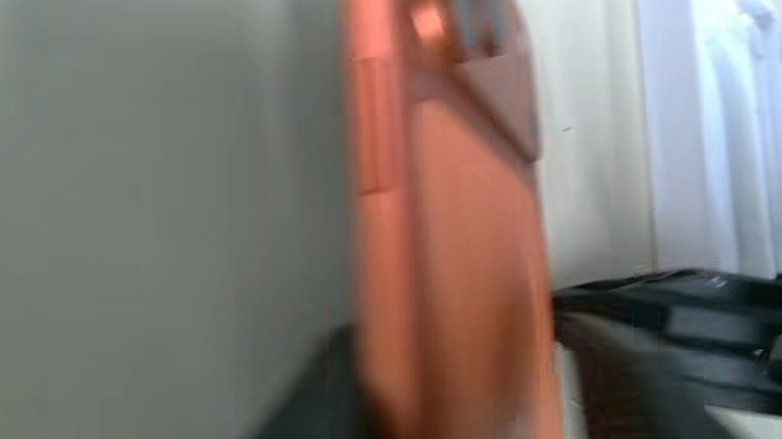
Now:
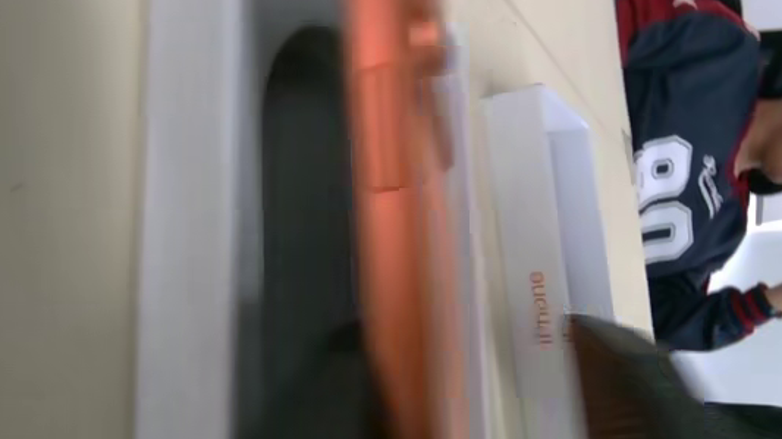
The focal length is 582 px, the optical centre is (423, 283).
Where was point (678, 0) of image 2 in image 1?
out of view
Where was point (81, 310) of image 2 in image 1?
[623, 153]
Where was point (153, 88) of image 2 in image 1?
[632, 62]
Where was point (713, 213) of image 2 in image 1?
out of view
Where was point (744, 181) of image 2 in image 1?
out of view
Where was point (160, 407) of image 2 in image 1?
[648, 203]
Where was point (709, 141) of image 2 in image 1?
out of view
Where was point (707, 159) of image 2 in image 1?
out of view
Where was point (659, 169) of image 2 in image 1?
out of view
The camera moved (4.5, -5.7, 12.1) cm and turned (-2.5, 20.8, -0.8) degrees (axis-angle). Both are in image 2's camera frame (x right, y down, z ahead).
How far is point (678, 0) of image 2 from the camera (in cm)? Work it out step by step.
In image 1: out of view, so can't triangulate
Depth: about 89.2 cm
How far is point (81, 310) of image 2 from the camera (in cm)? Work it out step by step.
In image 1: (623, 153)
Lens distortion: small
Corrected for the turn = (623, 153) rotated by (2.5, -20.8, 0.8) degrees = (407, 135)
Shift in x = 407 - 81 = 326 px
Pixels from centre = 407 - 423 = -16 px
Depth = (focal length * move right - pixels from centre * move ahead) / shift = (582 * 4.5 - (-16) * 12.1) / 326 = (2619 - (-193.6)) / 326 = 2812.6 / 326 = 8.6 cm
